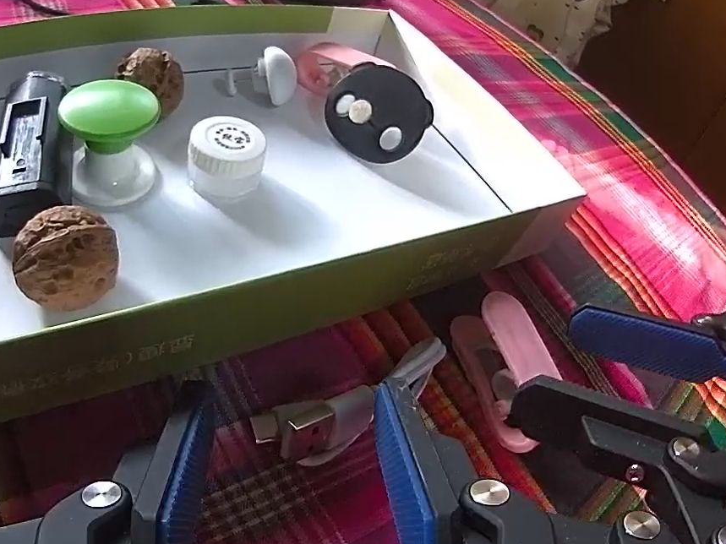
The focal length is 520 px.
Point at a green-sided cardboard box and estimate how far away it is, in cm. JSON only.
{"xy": [158, 355], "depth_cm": 12.0}
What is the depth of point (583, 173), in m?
0.27
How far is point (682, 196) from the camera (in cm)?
29.9
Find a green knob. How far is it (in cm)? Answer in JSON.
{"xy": [109, 118], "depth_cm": 14.7}
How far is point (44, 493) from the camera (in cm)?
10.6
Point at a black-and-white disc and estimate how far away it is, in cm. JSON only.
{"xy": [375, 114], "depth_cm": 20.7}
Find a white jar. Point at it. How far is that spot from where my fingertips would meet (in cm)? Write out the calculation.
Where the fingertips would meet: at (290, 397), depth ≈ 13.1 cm
White jar: at (226, 156), depth ≈ 16.6 cm
Ahead = object depth - fingertip depth = 16.6 - 13.1 = 3.5 cm
Right of the fingertips ≈ -2.1 cm
Down from the fingertips ≈ -6.9 cm
Distance = √(ahead² + right² + down²) = √(3.5² + (-2.1)² + (-6.9)²) = 8.0 cm
